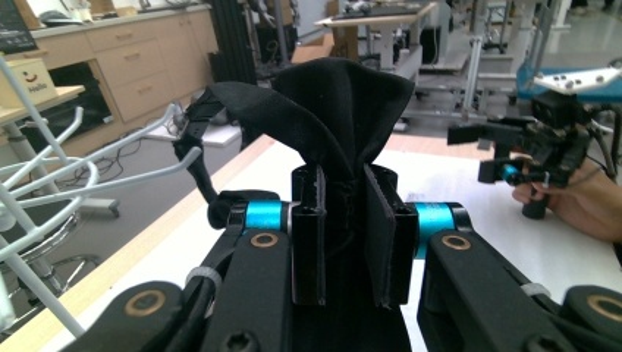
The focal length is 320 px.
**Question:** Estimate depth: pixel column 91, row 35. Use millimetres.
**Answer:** 2247 mm

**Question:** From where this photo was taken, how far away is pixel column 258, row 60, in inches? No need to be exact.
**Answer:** 141 in

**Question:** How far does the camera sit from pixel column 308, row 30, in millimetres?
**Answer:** 3874 mm

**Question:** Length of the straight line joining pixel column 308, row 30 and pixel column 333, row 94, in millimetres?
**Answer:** 4158 mm

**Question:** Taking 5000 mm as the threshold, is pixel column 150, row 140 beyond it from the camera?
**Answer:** Nope

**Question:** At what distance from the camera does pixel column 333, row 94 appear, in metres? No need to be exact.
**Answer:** 0.10 m

